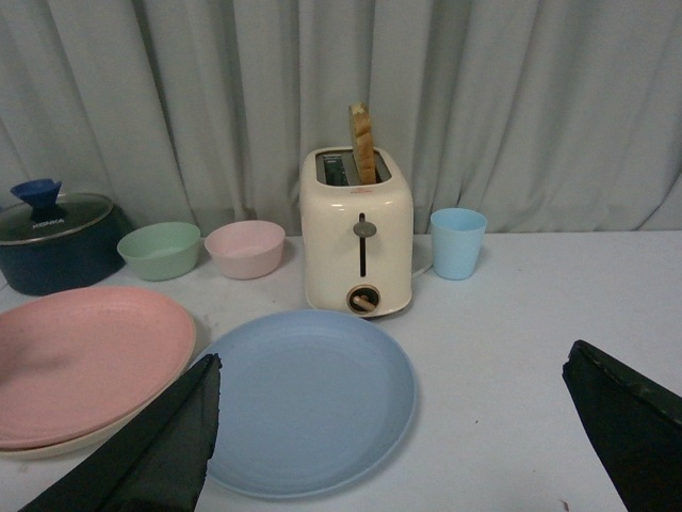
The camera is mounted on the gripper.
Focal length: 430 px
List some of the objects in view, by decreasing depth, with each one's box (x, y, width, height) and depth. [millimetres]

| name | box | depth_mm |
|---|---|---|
| pink bowl | [205, 221, 80, 58] | 678 |
| green bowl | [117, 222, 83, 59] | 676 |
| grey curtain | [0, 0, 682, 235] | 599 |
| dark blue pot | [0, 194, 130, 101] | 567 |
| light blue cup | [431, 208, 56, 71] | 561 |
| bread slice | [348, 102, 28, 83] | 503 |
| pink plate | [0, 287, 195, 163] | 466 |
| cream toaster | [299, 147, 114, 170] | 464 |
| blue plate | [199, 310, 218, 188] | 412 |

